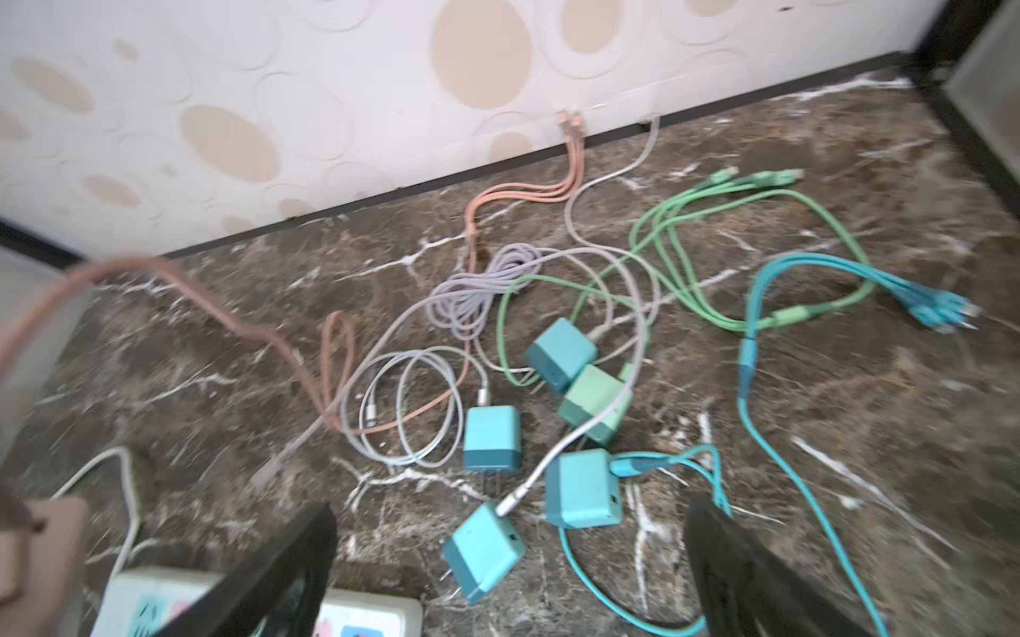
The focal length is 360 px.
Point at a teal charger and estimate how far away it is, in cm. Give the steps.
Pixel: (561, 350)
Edges: (540, 376), (582, 333)
Span in the image = √((582 - 540)² + (376 - 333)²) = 60 px
Real span ≈ 4.7 cm
Distance from the camera = focal length × real span / span in the image = 360 × 4.7 / 60 = 28.2 cm
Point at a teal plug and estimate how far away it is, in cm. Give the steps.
Pixel: (582, 487)
Edges: (545, 493), (619, 485)
Span in the image = √((619 - 545)² + (493 - 485)²) = 74 px
Real span ≈ 5.0 cm
Distance from the camera = focal length × real span / span in the image = 360 × 5.0 / 74 = 24.3 cm
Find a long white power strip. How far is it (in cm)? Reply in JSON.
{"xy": [150, 593], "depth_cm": 30.3}
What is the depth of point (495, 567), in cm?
23.9
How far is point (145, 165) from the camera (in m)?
0.47
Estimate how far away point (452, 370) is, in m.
0.34
